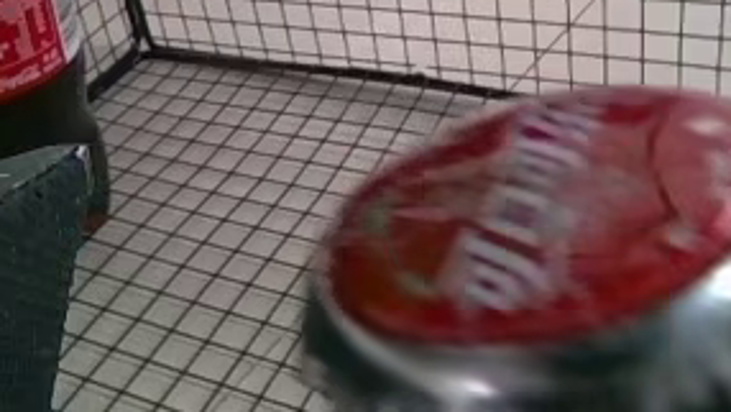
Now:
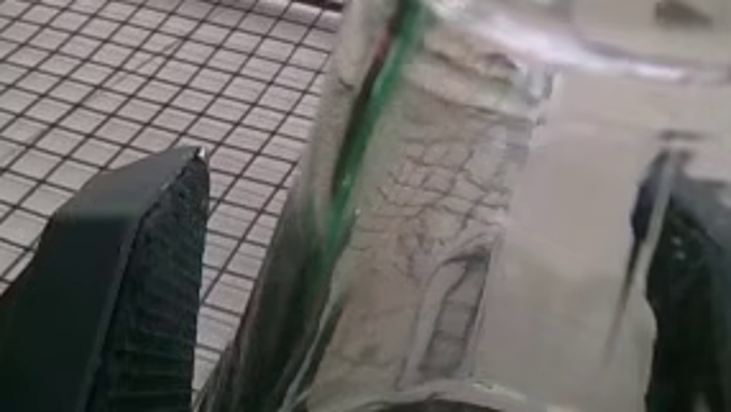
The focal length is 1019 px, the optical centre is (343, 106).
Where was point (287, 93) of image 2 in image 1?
hidden
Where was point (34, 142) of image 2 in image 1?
hidden
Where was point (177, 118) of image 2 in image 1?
hidden
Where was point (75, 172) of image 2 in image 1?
hidden
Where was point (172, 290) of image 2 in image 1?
on the gripper
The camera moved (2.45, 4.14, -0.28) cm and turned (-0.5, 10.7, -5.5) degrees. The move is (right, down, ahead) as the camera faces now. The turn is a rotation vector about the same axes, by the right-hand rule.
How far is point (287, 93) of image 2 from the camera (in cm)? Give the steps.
Same point in image 1: hidden, so can't triangulate
Estimated depth ≈ 33.5 cm
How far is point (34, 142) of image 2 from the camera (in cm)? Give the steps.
Same point in image 1: hidden, so can't triangulate
Estimated depth ≈ 30.2 cm
